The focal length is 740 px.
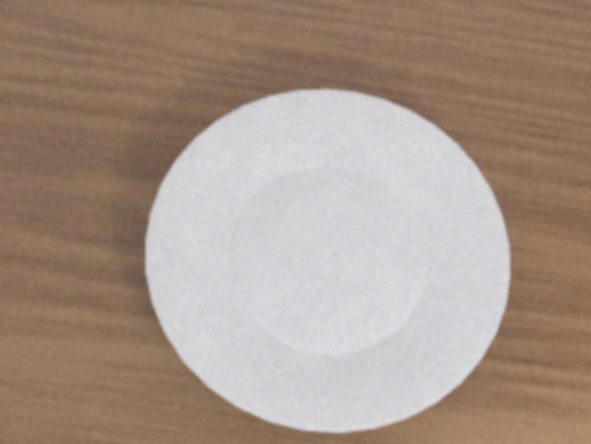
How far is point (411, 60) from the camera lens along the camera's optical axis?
0.496 m

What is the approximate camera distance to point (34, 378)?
0.401 metres

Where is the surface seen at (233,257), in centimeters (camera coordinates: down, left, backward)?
(2.0, 3.5, -42.9)

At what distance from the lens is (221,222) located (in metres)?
0.434

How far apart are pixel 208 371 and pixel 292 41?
230 millimetres

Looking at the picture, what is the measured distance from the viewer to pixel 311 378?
397 millimetres

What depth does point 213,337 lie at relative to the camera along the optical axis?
0.399 meters

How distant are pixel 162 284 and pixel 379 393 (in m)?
0.129

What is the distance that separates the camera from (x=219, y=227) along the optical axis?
0.433 m

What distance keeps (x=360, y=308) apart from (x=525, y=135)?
16.5 centimetres

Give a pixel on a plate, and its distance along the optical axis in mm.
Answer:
(326, 261), 431 mm

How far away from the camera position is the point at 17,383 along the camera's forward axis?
1.309 feet

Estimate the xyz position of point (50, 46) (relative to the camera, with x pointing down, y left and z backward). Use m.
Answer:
(-0.112, 0.156, -0.483)

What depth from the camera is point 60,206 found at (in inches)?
17.32
